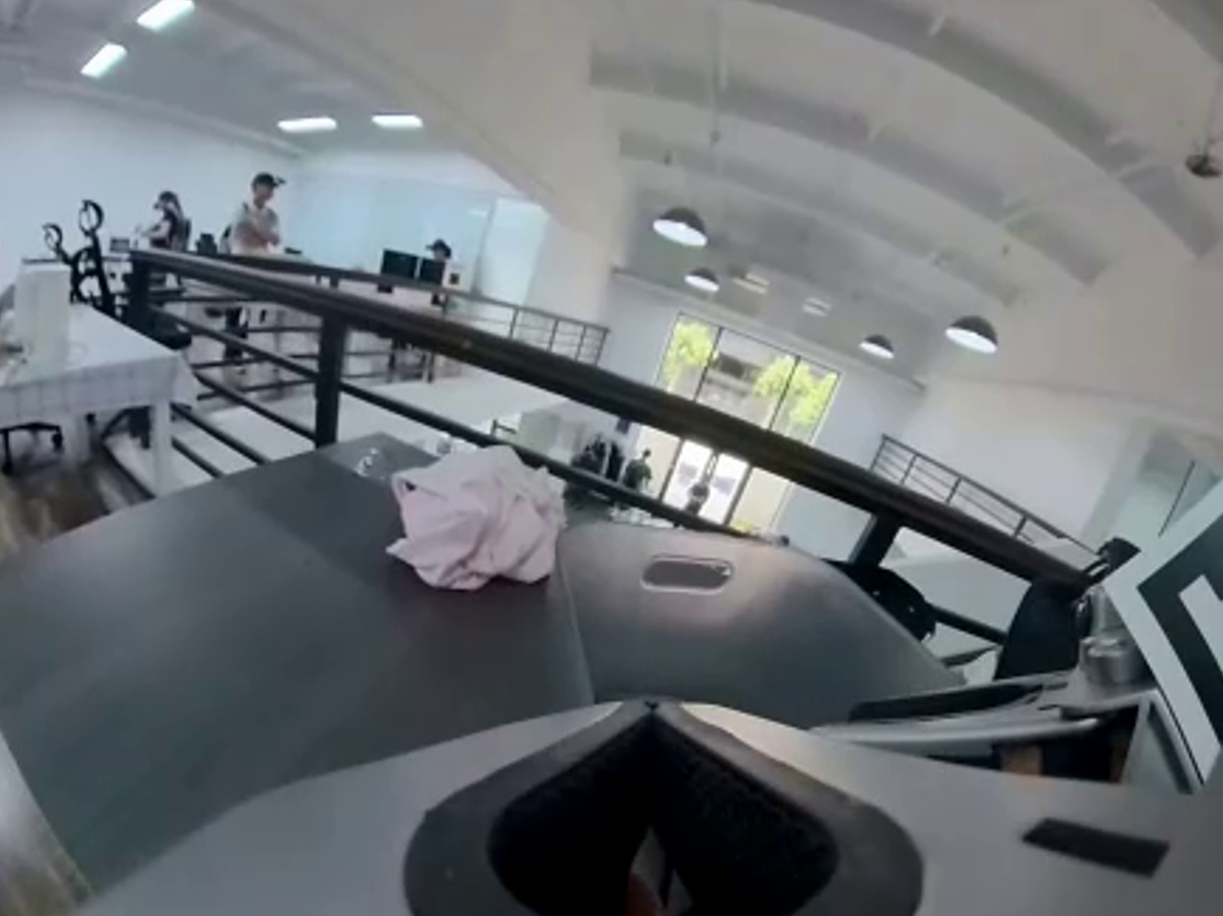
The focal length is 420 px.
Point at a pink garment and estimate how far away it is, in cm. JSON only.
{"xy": [480, 517], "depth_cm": 54.3}
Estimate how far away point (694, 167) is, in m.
4.642
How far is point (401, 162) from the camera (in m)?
4.272
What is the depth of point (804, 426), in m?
7.094
